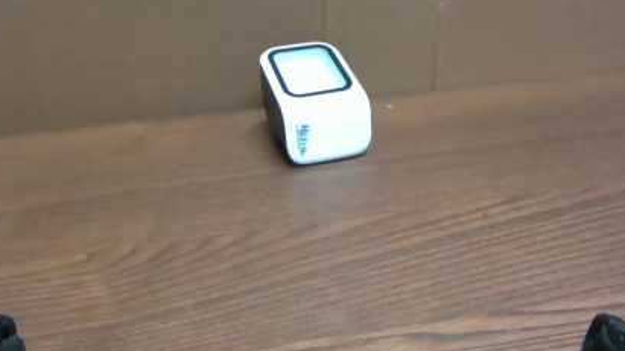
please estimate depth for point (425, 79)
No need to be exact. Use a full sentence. Point (425, 79) sits 0.66 metres from the camera.
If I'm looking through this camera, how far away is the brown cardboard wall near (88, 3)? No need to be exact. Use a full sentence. From the lens, the brown cardboard wall near (88, 3) is about 0.54 metres away.
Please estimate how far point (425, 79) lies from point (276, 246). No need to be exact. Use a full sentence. From point (425, 79) to point (276, 246) it is 0.37 metres.
